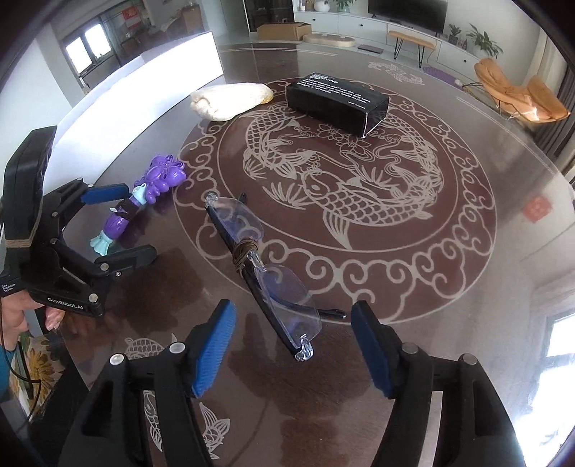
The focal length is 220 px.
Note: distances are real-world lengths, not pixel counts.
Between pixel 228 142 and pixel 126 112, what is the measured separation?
194 mm

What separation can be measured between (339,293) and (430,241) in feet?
0.284

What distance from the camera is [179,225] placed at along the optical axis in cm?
17.7

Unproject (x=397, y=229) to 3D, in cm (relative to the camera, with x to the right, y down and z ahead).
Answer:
(8.3, -1.3, 15.8)

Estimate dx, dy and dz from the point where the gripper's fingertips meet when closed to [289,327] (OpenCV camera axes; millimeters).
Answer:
(-2, 15, 5)

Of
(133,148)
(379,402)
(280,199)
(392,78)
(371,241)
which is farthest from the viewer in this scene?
(392,78)

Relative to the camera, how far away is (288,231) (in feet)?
0.541

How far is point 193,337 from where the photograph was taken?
0.080 m

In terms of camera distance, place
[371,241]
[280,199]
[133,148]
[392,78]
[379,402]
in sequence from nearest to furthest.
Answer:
[379,402] < [371,241] < [280,199] < [133,148] < [392,78]

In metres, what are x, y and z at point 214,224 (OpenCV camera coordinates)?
(-0.063, -0.018, 0.173)

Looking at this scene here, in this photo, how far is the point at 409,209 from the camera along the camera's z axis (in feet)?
0.540

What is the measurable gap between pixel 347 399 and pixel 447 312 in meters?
0.095

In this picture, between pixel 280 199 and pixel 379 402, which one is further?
pixel 280 199

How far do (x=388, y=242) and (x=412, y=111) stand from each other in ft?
0.696

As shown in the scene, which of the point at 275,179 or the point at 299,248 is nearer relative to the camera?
the point at 299,248

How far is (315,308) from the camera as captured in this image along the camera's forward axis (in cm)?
14.0

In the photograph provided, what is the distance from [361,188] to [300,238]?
0.069 m

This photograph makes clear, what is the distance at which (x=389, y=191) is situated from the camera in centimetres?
17.3

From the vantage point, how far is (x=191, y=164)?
207 millimetres

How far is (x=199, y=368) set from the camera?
0.066 m

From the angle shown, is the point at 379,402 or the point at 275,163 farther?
the point at 275,163

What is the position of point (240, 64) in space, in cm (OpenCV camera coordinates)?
(-10.4, -37.6, 33.3)

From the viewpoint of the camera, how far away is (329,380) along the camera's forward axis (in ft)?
0.395

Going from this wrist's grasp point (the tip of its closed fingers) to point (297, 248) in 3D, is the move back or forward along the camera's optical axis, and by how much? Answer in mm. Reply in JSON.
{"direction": "forward", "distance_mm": 29}

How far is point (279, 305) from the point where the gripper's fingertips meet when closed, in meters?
0.017

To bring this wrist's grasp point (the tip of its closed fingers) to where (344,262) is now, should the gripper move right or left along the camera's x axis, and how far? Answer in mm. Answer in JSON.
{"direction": "right", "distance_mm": 36}

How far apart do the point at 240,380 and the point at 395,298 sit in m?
0.118
